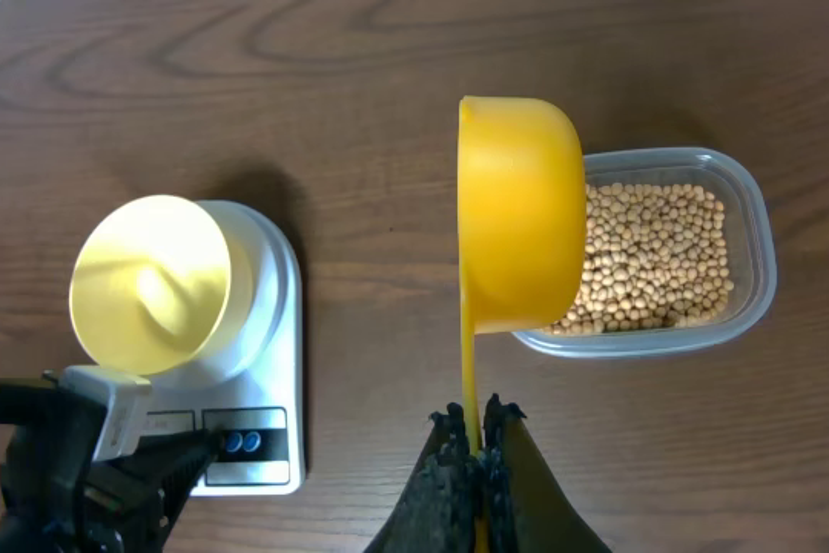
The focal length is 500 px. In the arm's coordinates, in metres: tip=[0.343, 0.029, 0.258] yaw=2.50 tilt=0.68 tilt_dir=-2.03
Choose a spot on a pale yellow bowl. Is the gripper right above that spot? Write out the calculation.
Pale yellow bowl: at (163, 278)
Spot straight below the gripper: (518, 413)
Gap right in the image ≈ -0.257 m
Gap up in the image ≈ 0.094 m
Image right, in the arm's axes = (cos(yaw), sin(yaw)) = (cos(2.50), sin(2.50)) = (-0.801, 0.598)
Image up, in the arm's axes = (-sin(yaw), cos(yaw)) = (-0.598, -0.801)
Move = gap right × image right + gap up × image up = -0.257 × (-0.801, 0.598) + 0.094 × (-0.598, -0.801) = (0.150, -0.229) m
Goal = tip + move = (0.343, 0.029) + (0.150, -0.229) = (0.493, -0.200) m
Distance to move = √(0.150² + (-0.229)²) = 0.274 m
Lined up (within 0.02 m)? 0.274 ≥ 0.02, so no
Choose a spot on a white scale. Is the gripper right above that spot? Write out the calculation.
White scale: at (231, 392)
Spot straight below the gripper: (518, 413)
Gap right in the image ≈ -0.208 m
Gap up in the image ≈ 0.012 m
Image right, in the arm's axes = (cos(yaw), sin(yaw)) = (cos(2.50), sin(2.50)) = (-0.801, 0.598)
Image up, in the arm's axes = (-sin(yaw), cos(yaw)) = (-0.598, -0.801)
Move = gap right × image right + gap up × image up = -0.208 × (-0.801, 0.598) + 0.012 × (-0.598, -0.801) = (0.159, -0.134) m
Goal = tip + move = (0.343, 0.029) + (0.159, -0.134) = (0.502, -0.105) m
Distance to move = √(0.159² + (-0.134)²) = 0.208 m
Lined up (within 0.02 m)? 0.208 ≥ 0.02, so no
